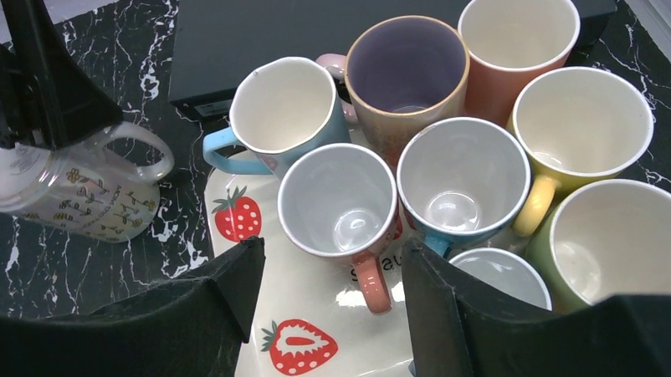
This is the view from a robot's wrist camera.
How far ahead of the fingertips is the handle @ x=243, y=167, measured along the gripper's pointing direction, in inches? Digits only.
5.7
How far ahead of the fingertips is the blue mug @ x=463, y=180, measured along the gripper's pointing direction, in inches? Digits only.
5.1
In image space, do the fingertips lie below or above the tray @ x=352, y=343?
above
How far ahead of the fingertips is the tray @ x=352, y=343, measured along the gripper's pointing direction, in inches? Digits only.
0.9
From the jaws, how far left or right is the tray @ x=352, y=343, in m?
right by 0.011
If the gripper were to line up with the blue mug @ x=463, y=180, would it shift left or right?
right
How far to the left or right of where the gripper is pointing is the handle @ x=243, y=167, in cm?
left by 8.2
